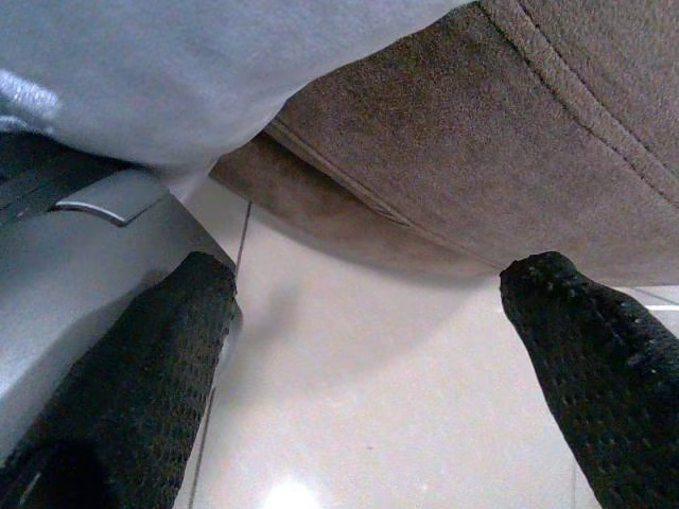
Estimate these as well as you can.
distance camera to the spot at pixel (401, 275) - 49 centimeters
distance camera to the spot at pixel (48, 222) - 9 centimeters
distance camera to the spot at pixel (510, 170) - 18 centimeters
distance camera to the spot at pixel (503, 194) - 20 centimeters
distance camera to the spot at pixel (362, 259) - 47 centimeters
